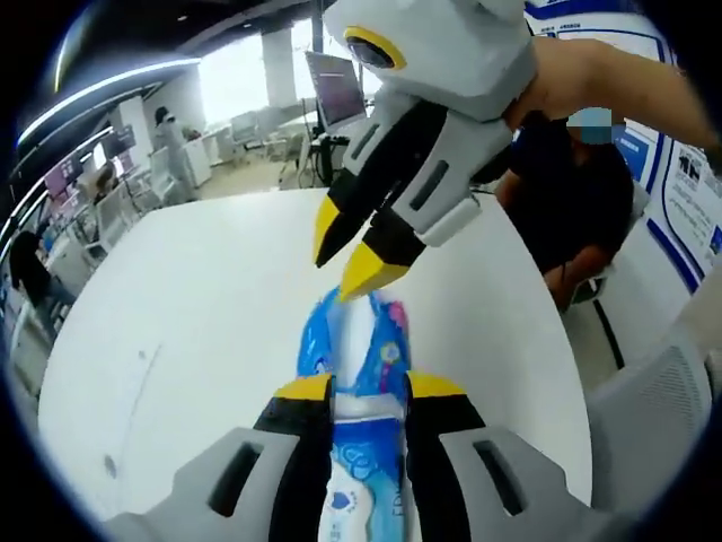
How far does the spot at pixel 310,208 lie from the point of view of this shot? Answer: 473 millimetres
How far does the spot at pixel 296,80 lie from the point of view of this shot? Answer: 3189 millimetres
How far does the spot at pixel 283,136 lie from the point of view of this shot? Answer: 1866 millimetres
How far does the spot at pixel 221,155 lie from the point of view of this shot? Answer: 3445 millimetres
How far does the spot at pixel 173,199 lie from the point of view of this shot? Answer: 2237 millimetres
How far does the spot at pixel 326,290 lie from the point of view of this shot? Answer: 309 millimetres
